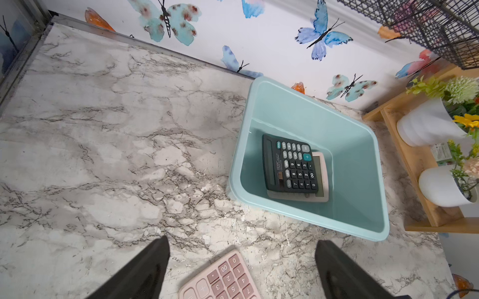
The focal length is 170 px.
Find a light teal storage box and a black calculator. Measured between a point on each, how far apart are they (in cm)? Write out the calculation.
Light teal storage box: at (282, 112), depth ≈ 35.1 cm
Black calculator: at (288, 165), depth ≈ 37.2 cm
Offset across the image ≈ 10.7 cm
Depth offset = 37.2 − 35.1 = 2.1 cm
Distance = √(offset across the image² + depth offset²) = √(10.7² + 2.1²) = 10.9 cm
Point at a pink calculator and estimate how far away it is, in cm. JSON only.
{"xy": [225, 280], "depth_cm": 29.4}
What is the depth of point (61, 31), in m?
0.351
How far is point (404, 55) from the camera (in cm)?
44.4
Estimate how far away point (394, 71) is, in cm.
48.8
